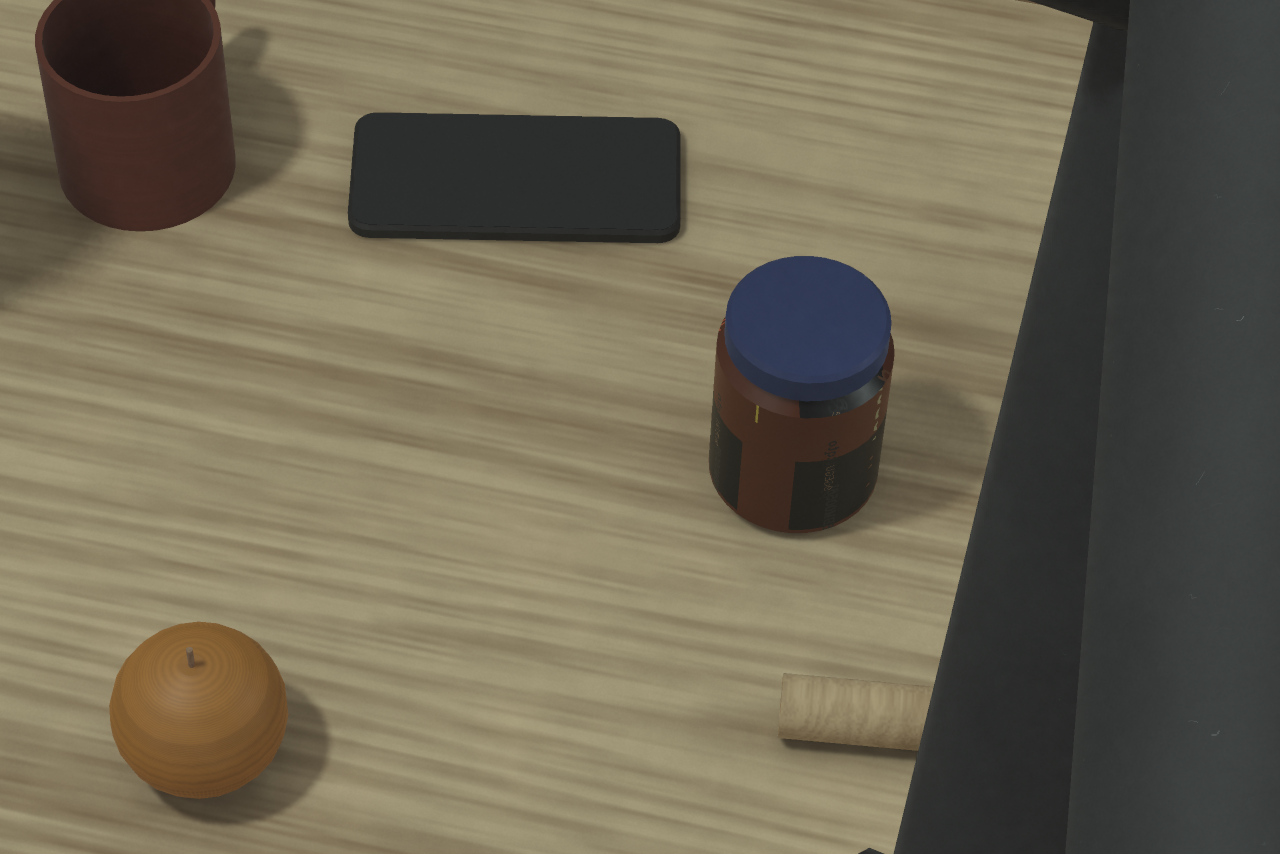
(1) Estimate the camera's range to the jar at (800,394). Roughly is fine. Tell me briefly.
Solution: Looks like 119 centimeters.
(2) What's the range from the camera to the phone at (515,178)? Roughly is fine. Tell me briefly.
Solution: 136 centimeters, roughly.
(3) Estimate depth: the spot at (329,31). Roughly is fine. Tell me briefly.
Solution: About 143 centimeters from the camera.
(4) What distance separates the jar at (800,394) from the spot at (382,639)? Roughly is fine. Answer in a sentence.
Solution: I'd say 19 centimeters.
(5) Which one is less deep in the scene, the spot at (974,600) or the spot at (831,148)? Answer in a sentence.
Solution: The spot at (974,600) is closest.
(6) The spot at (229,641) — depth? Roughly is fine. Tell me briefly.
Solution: Roughly 116 centimeters.
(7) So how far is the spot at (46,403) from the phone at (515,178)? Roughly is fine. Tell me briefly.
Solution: roughly 23 centimeters
